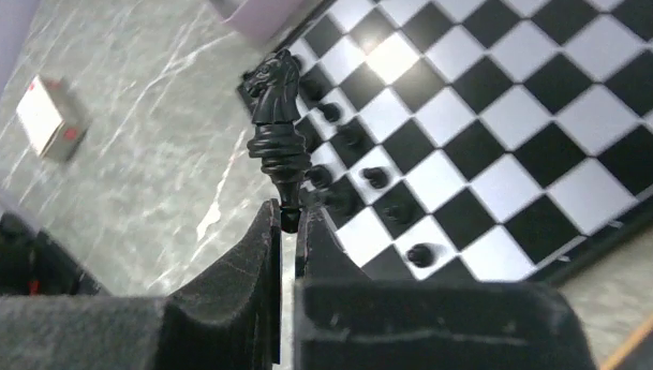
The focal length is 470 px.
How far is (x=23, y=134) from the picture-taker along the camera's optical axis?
64.4cm

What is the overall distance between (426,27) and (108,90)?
40.2cm

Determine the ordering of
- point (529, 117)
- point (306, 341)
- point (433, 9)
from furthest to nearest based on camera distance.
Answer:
1. point (433, 9)
2. point (529, 117)
3. point (306, 341)

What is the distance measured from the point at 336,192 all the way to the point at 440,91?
4.10 inches

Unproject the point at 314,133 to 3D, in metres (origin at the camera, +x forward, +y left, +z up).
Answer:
(0.367, 0.010, 0.041)

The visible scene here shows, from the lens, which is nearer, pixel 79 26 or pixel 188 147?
pixel 188 147

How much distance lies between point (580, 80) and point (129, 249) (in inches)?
17.05

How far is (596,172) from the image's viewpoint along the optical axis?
26.6 centimetres

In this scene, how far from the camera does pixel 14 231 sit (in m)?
0.581

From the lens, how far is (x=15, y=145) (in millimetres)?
647

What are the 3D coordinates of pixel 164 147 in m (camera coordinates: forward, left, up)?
(0.482, 0.170, 0.040)

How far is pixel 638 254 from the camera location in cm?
26.4

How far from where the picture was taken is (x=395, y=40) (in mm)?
345

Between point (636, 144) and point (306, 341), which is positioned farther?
point (636, 144)

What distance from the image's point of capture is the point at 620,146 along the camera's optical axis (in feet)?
0.862

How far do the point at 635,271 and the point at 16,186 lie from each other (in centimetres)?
69.9

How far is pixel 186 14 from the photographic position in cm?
50.4

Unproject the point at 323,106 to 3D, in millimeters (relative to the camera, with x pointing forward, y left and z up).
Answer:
(360, 3, 61)

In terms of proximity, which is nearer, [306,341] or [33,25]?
[306,341]

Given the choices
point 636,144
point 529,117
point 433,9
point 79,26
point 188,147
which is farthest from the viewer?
point 79,26

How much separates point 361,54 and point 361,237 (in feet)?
0.463

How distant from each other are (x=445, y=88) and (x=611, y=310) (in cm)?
16.6

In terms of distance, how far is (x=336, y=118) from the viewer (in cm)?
35.8
